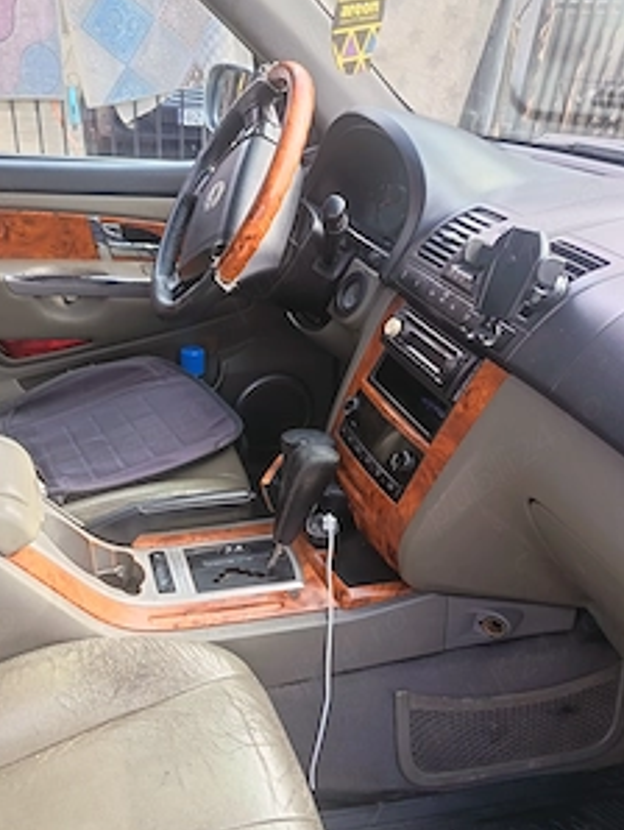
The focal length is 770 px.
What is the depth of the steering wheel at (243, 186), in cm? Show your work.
Edges: (290, 60), (193, 308)
True size ≈ 39.6 cm
Size in the image = √((290 − 193)² + (308 − 60)²) = 266 px
Depth = focal length × true size / size in the image = 770 × 39.6 / 266 = 114.6 cm
